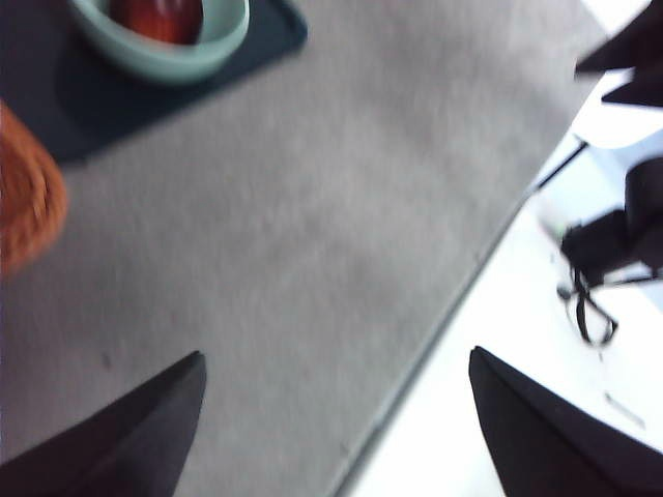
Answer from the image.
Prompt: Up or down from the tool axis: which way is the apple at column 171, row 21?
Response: In the tool frame, the vertical direction toward the apple at column 171, row 21 is up.

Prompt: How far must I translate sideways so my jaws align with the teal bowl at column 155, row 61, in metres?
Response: Estimate: 0.124 metres left.

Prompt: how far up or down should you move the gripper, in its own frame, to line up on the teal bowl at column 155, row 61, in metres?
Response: Shift 0.078 metres up.

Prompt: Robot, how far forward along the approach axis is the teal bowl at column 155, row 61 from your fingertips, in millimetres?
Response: 238 millimetres more.

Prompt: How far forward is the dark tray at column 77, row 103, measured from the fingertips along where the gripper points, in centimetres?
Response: The dark tray at column 77, row 103 is 22.4 centimetres ahead.

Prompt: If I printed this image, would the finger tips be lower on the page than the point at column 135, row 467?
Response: No.

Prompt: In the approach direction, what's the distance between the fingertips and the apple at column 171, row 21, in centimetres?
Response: Around 25.1 centimetres forward.

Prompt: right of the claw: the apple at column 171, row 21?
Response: No

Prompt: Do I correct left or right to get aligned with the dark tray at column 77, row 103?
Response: The answer is left.

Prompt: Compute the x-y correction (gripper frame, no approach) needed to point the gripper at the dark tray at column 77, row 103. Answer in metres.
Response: Move the gripper 0.176 metres left and 0.052 metres up.

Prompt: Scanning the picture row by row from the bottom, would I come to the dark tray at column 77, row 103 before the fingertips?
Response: No.

